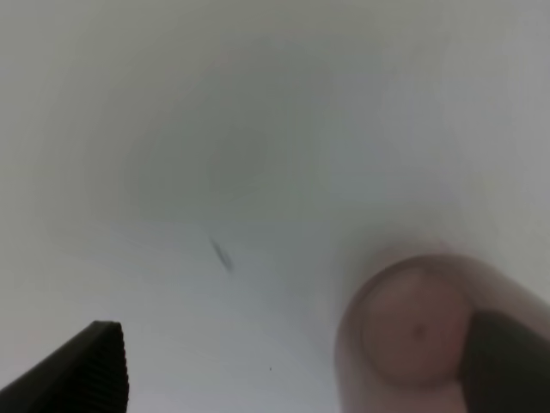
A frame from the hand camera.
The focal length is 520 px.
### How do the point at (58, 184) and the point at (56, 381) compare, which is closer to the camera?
The point at (56, 381).

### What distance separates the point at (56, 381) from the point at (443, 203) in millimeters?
Approx. 121mm.

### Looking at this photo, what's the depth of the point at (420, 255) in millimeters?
Approx. 170mm.

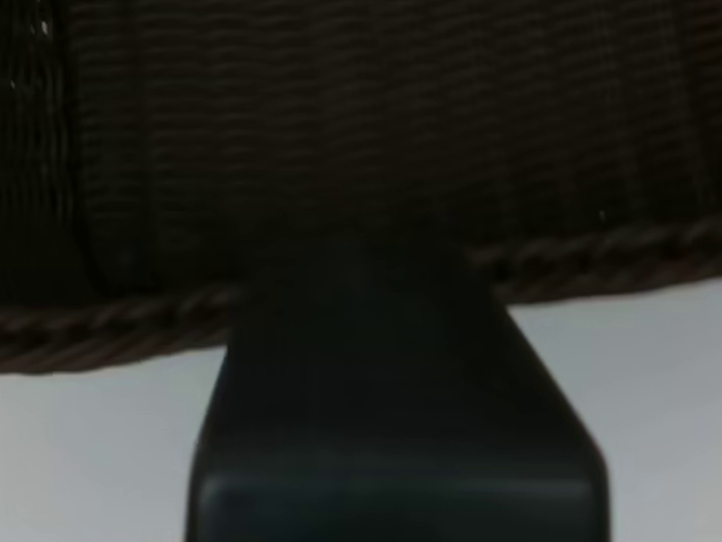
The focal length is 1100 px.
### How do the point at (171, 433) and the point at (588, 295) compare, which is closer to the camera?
The point at (588, 295).

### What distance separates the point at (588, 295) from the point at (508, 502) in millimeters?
Approx. 179mm.

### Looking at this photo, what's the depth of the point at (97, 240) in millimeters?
Approx. 363mm.

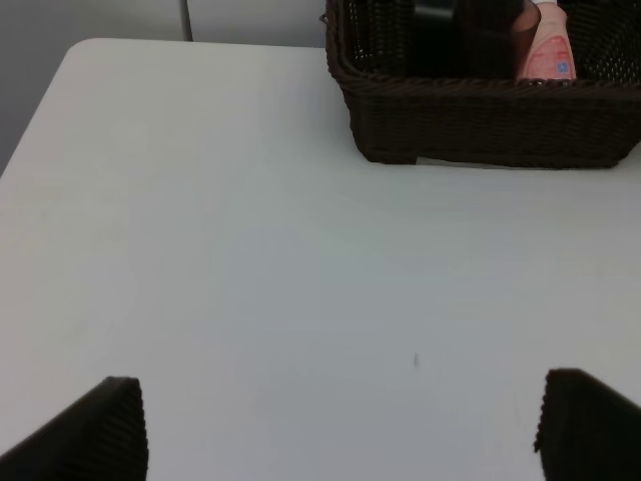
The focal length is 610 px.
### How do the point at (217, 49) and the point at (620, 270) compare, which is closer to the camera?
The point at (620, 270).

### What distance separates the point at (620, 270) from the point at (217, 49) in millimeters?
Approx. 442mm.

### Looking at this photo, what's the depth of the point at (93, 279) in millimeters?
Approx. 453mm.

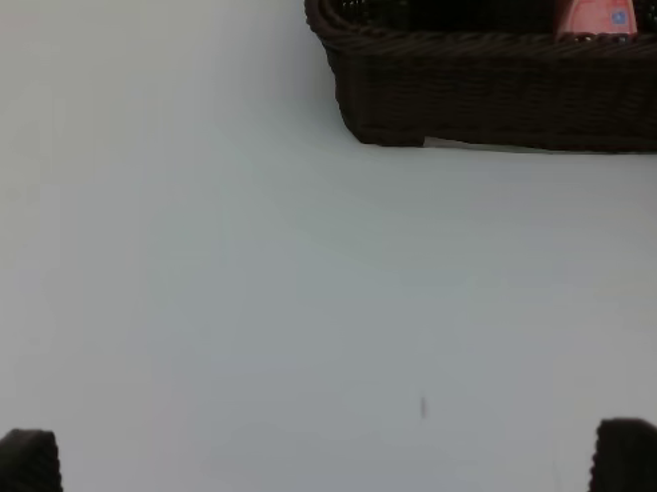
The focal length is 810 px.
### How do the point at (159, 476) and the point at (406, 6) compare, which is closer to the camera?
The point at (159, 476).

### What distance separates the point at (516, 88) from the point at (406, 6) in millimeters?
Approx. 164mm.

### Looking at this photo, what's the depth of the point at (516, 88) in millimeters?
Approx. 490mm.

